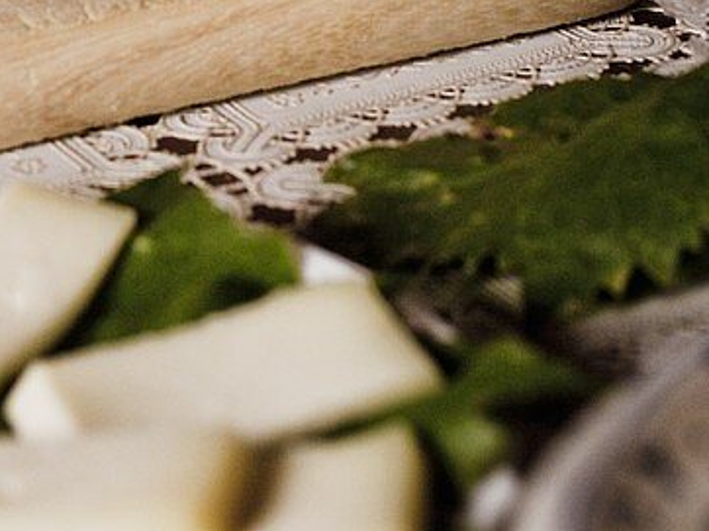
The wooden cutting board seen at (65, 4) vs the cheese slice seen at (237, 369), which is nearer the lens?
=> the cheese slice
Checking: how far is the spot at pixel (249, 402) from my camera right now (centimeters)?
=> 68.9 centimeters
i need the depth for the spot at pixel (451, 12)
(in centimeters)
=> 93.0 centimeters
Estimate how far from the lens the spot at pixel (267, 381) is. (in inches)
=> 27.3 inches
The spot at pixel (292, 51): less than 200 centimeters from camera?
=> yes
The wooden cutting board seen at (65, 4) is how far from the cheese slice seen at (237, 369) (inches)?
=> 8.6 inches
